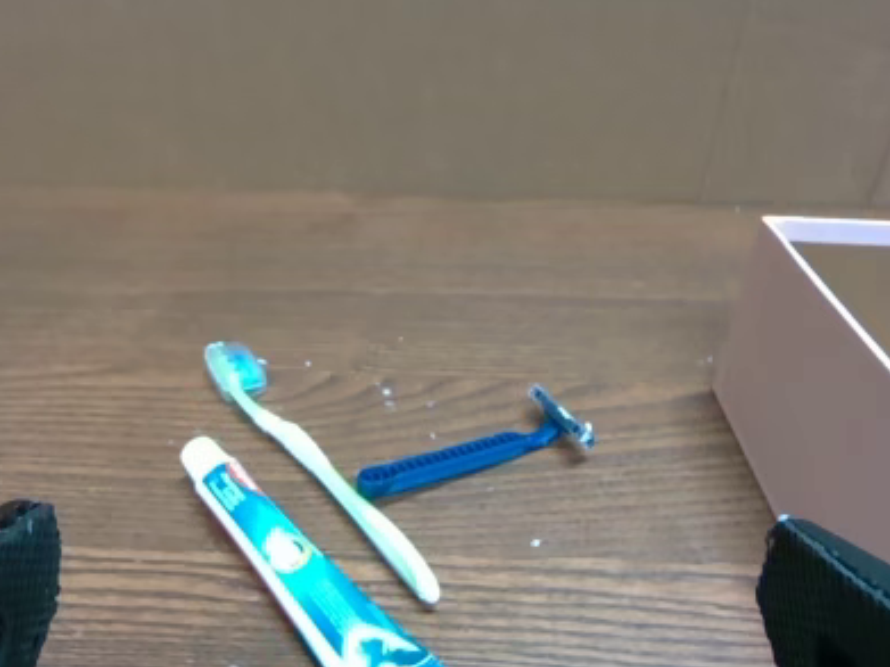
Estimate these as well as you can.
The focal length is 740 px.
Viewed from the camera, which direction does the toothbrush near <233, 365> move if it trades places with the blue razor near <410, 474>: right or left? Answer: right
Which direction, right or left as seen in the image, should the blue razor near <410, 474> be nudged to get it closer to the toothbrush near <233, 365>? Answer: left
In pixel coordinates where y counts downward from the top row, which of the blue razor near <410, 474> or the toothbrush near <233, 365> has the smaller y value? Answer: the toothbrush
